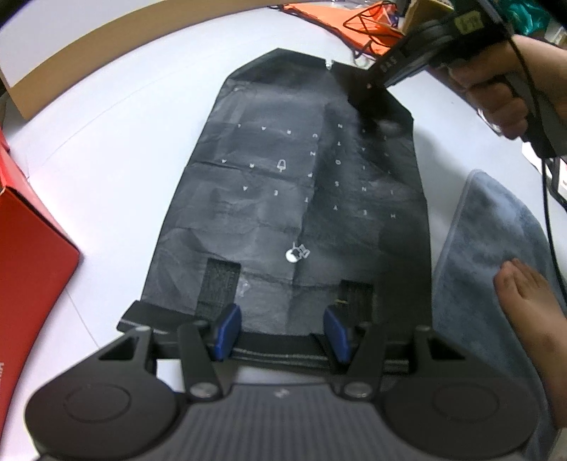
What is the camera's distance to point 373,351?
0.076 meters

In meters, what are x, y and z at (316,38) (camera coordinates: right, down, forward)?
(0.071, -0.432, 0.400)

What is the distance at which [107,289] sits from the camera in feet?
0.583

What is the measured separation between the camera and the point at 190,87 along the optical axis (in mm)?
294

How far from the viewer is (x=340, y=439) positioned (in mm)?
43

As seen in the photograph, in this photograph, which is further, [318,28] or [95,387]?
[318,28]

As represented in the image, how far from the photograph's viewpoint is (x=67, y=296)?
0.560 ft

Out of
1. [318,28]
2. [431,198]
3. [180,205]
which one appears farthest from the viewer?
[318,28]

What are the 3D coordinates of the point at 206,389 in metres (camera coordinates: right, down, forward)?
(-0.020, 0.037, 0.060)

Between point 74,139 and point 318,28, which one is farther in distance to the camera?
point 318,28

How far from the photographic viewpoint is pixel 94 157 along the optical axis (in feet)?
0.771

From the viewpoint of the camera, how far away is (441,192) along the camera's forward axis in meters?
0.241

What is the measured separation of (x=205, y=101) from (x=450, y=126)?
0.349m

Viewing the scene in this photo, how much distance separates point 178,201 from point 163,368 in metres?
0.117

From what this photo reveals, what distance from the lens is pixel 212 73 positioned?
31.2 centimetres

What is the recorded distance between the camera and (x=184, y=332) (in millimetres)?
91

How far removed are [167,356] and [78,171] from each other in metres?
0.271

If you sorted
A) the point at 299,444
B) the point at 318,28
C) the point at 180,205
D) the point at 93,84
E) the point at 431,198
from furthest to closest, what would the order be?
the point at 318,28, the point at 93,84, the point at 431,198, the point at 180,205, the point at 299,444

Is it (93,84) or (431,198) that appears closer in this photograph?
(431,198)

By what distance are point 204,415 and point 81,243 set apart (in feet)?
0.737

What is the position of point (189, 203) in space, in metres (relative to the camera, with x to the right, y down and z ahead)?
(-0.063, -0.032, 0.169)

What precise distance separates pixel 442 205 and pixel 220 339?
249 mm

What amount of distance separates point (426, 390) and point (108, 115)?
41.8 cm
